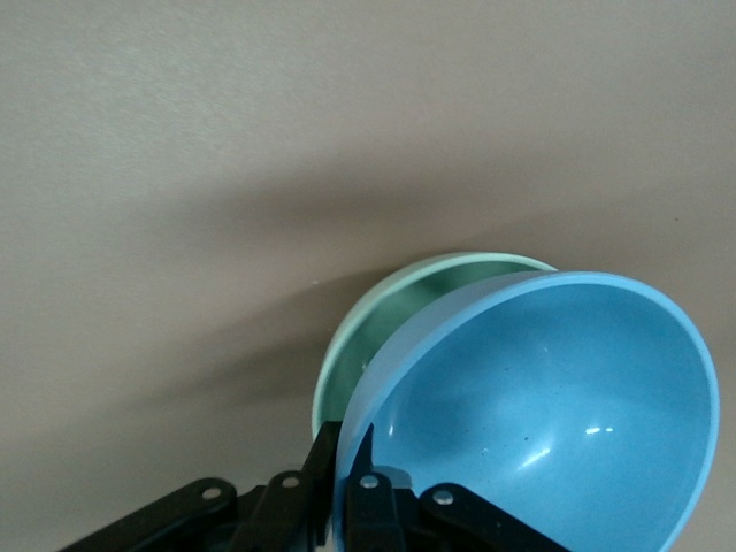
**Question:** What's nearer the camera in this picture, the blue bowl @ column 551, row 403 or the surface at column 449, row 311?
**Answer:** the surface at column 449, row 311

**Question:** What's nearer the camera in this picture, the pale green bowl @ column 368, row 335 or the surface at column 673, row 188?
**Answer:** the pale green bowl @ column 368, row 335

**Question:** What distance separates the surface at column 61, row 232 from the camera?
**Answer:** 18 centimetres

